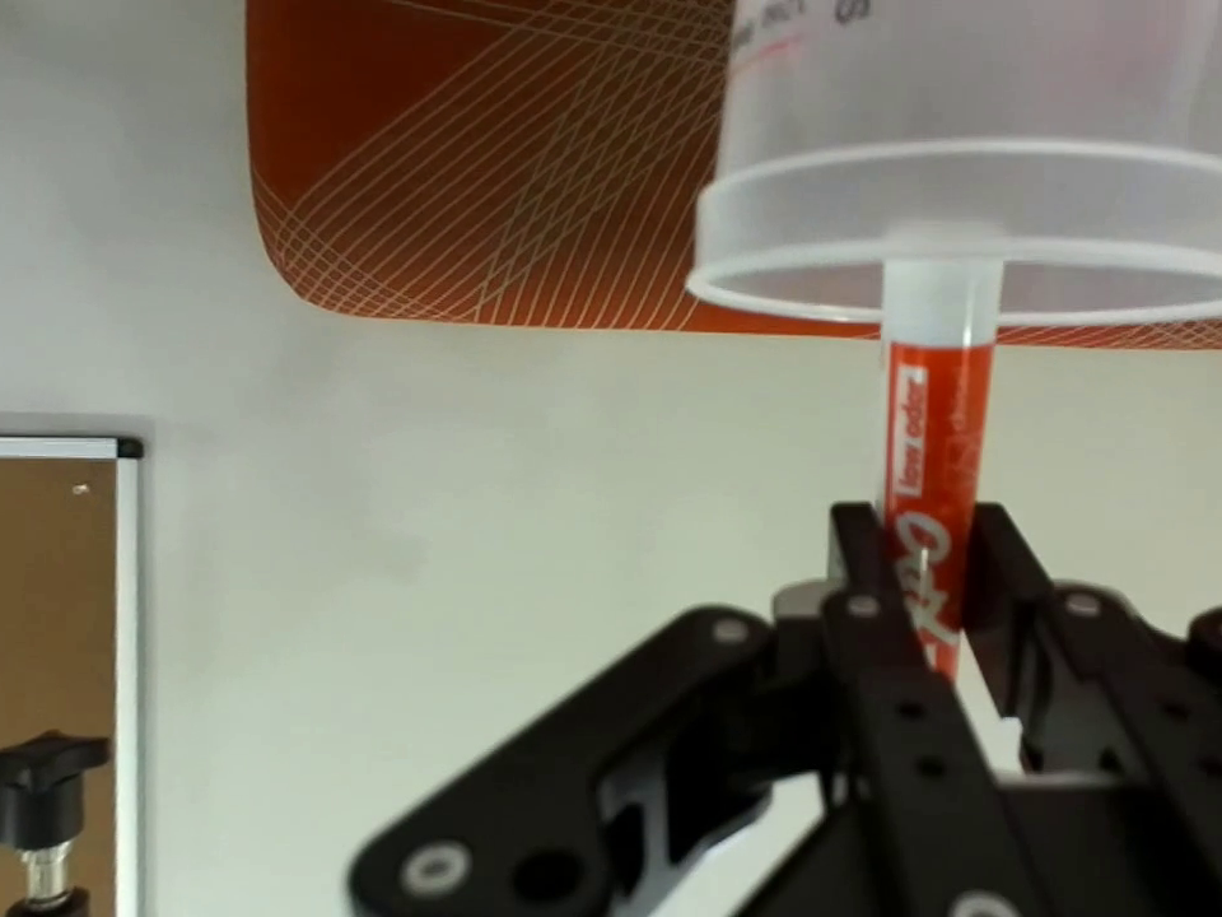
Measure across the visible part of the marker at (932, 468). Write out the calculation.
Physical size: about 1.5 cm
Endpoints: (884, 467), (978, 470)
Size in the image = sqrt((978 - 884)^2 + (470 - 467)^2) = 94 px
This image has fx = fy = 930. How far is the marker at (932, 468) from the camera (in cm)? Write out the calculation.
Distance = focal length * physical size / size in the image = 930 * 1.5 / 94 = 14.8 cm
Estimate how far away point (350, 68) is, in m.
0.804
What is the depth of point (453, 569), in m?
1.001
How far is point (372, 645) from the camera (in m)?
1.006
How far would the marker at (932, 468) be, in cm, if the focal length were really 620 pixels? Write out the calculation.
Distance = focal length * physical size / size in the image = 620 * 1.5 / 94 = 9.9 cm
